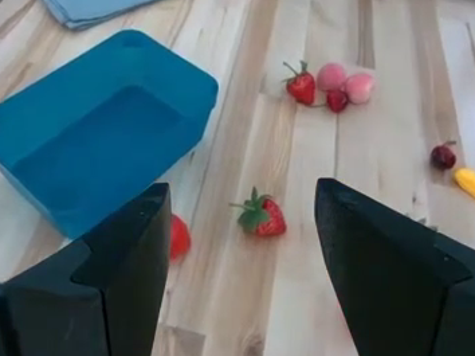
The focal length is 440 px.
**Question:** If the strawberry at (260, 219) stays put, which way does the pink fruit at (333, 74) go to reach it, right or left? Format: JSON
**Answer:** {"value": "left"}

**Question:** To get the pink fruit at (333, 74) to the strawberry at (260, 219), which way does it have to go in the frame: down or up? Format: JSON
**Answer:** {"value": "down"}

